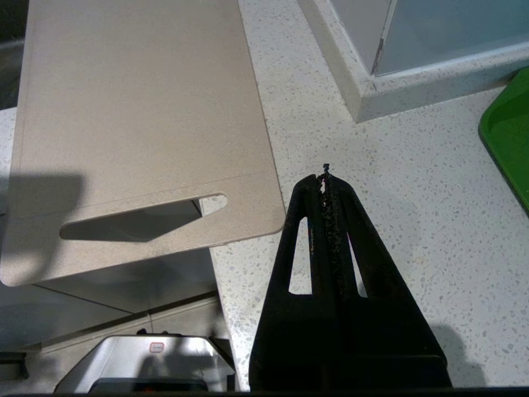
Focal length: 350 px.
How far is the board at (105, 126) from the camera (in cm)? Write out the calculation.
Physical span: about 24.1 cm
Edge pixels: (13, 145), (258, 95)
Apparent span = sqrt((258 - 13)^2 + (145 - 95)^2) = 250 px
Distance = focal length * physical span / apparent span = 350 * 24.1 / 250 = 33.7 cm
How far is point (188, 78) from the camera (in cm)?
37.5
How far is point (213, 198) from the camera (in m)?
0.315
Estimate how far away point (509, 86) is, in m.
0.345
